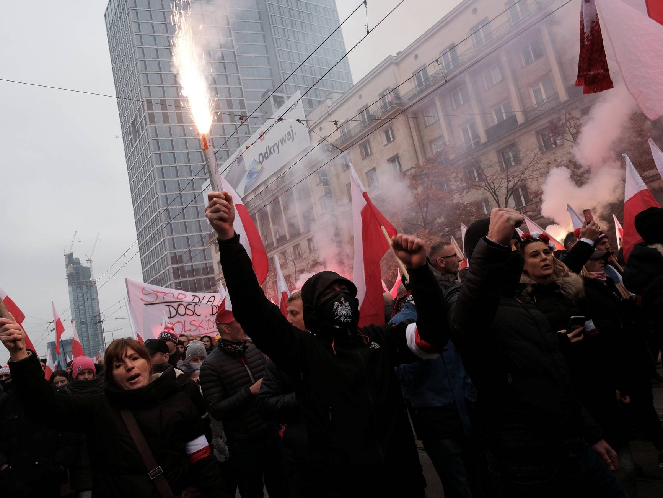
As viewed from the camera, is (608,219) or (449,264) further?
(608,219)

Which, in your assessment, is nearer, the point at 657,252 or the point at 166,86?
the point at 657,252

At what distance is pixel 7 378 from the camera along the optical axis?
16.7 ft

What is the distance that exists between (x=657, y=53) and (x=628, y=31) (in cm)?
37

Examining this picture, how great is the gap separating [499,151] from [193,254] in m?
51.5

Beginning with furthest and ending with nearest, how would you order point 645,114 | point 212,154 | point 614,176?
point 614,176 > point 645,114 > point 212,154

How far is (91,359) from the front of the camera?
4.89m

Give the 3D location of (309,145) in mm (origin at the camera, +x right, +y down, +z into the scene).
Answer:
(-1491, -6989, 32379)

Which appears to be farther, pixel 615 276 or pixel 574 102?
pixel 574 102

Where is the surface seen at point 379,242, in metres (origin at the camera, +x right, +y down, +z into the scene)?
(0.59, -0.08, 5.90)

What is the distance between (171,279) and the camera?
66571mm

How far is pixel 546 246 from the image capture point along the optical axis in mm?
3148

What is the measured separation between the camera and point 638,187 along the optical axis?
6613 millimetres

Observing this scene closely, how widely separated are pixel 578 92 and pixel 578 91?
4cm

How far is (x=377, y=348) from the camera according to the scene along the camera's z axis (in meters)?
2.23

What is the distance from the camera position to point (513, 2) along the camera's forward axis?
77.6ft

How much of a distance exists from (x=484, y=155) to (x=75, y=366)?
74.5 feet

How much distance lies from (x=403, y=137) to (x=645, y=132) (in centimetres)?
1357

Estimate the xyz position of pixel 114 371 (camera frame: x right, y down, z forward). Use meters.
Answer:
(-1.22, 0.68, 2.65)

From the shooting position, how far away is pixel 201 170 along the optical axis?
60314mm

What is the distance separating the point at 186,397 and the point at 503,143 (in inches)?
918

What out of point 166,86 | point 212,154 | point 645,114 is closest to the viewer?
point 212,154

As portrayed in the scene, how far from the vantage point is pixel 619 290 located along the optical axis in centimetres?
554
